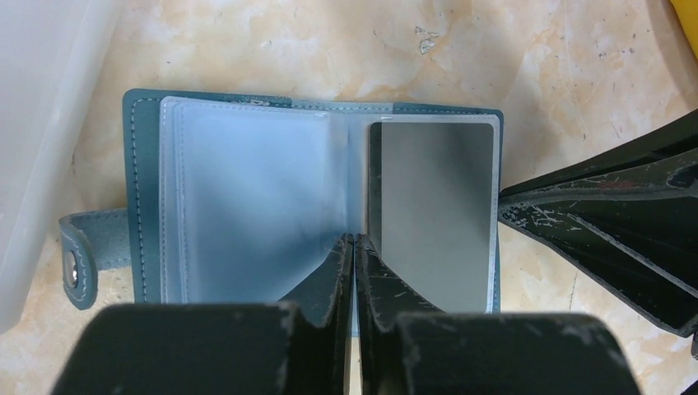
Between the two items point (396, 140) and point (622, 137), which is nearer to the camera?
point (396, 140)

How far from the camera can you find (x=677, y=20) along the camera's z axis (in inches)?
7.72

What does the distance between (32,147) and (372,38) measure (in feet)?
0.40

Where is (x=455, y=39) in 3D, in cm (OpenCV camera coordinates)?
(4.6, -7.2, 16.2)

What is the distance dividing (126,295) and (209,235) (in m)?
0.04

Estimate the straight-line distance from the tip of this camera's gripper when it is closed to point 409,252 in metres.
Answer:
0.02

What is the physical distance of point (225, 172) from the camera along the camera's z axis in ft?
0.43

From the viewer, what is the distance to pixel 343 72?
0.490 feet

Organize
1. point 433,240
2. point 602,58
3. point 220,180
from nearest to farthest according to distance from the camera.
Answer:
1. point 220,180
2. point 433,240
3. point 602,58

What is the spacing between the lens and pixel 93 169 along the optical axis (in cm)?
12.8

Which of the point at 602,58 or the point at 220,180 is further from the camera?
the point at 602,58

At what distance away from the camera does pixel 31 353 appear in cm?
12.9

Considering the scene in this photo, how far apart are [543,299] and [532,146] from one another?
83 mm

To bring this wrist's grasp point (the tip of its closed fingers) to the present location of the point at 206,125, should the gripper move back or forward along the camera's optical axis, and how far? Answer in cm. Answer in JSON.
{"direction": "back", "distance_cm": 2.2}

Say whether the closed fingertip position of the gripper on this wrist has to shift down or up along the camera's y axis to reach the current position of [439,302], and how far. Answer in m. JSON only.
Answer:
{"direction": "down", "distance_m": 0.028}

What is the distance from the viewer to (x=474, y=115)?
153mm

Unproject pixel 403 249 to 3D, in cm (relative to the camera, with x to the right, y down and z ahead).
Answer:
(2.1, 2.2, 15.3)

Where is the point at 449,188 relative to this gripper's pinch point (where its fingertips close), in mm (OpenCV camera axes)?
(41, -23, 5)

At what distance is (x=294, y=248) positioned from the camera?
142 millimetres

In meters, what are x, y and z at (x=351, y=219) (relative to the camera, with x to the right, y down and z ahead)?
(-0.001, 0.009, 0.151)

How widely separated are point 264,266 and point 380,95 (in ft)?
0.28

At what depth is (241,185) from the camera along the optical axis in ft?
0.43

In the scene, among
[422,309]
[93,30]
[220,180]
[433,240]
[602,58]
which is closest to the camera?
[422,309]

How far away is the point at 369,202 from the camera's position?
14.8 centimetres

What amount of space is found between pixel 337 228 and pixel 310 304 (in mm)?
69

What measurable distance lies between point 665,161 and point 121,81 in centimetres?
18.4

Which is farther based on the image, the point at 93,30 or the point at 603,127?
the point at 603,127
